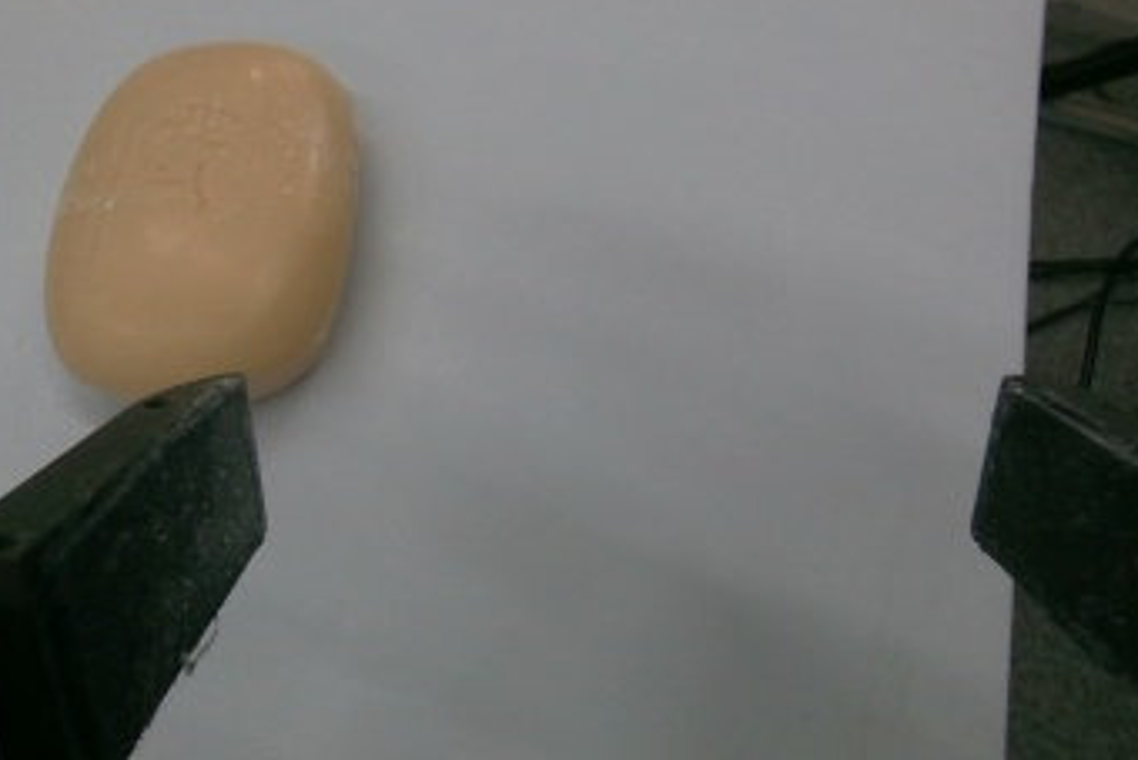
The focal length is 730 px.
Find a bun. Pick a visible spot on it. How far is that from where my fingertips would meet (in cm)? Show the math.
Where the fingertips would meet: at (614, 413), depth ≈ 11.2 cm
Bun: at (205, 215), depth ≈ 13.4 cm
Ahead = object depth - fingertip depth = 13.4 - 11.2 = 2.2 cm
Right of the fingertips ≈ -7.4 cm
Down from the fingertips ≈ -3.5 cm
Total distance = sqrt(ahead^2 + right^2 + down^2) = sqrt(2.2^2 + (-7.4)^2 + (-3.5)^2) = 8.5 cm
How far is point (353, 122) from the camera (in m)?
0.17
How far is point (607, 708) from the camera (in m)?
0.12
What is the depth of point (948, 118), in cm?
18.7
